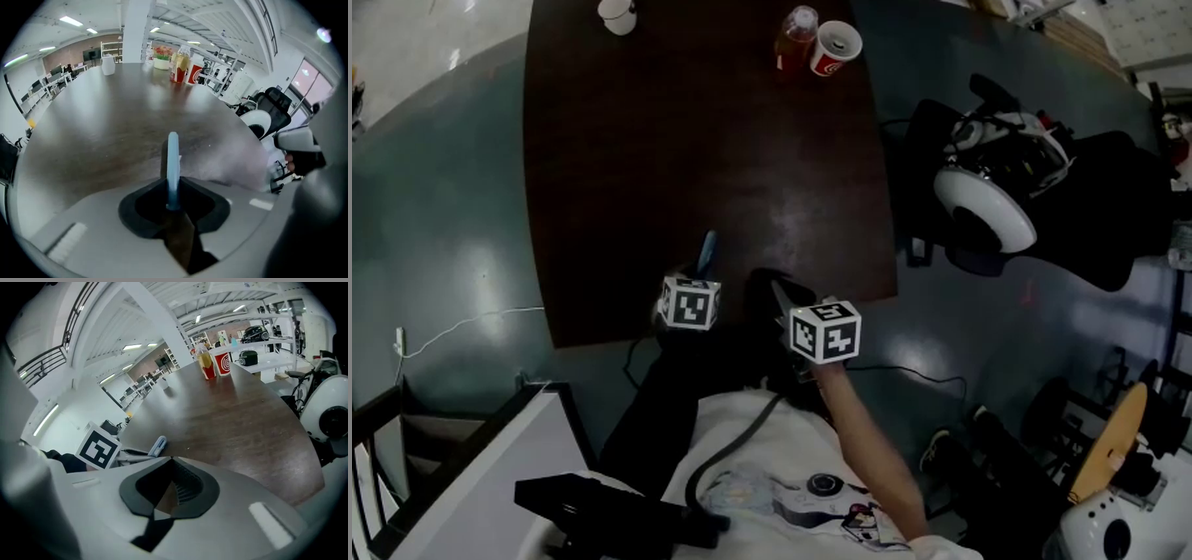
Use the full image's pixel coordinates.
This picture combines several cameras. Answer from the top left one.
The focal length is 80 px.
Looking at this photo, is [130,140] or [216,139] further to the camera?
[216,139]

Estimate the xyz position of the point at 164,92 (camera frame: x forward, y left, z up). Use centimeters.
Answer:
(26.4, 2.8, 16.2)

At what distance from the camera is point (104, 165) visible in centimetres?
9.3

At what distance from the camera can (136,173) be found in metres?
0.102

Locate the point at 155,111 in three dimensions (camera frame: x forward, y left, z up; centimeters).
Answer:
(18.8, 4.1, 6.5)

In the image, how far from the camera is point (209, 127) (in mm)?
203

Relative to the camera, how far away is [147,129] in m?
0.151

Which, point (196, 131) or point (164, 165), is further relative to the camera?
point (196, 131)

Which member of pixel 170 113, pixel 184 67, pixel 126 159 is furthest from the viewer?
pixel 184 67

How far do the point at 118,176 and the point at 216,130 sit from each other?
0.754ft

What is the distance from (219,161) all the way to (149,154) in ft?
0.440

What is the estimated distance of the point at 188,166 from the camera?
0.415 ft

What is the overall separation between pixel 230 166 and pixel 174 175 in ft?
0.418

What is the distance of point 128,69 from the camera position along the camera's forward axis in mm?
383

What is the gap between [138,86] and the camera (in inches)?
10.04

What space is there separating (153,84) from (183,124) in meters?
0.237

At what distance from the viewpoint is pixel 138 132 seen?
14.0 centimetres
